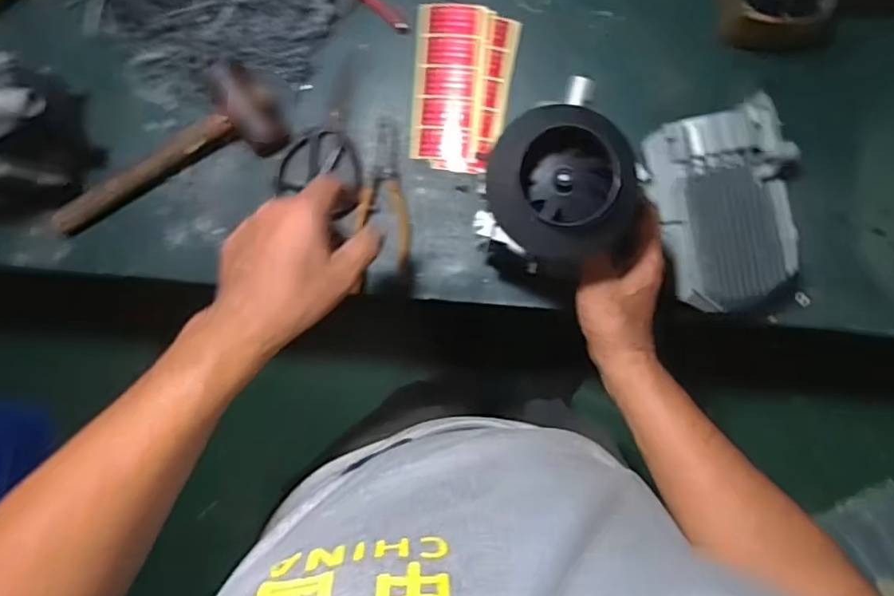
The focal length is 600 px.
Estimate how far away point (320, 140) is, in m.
0.701
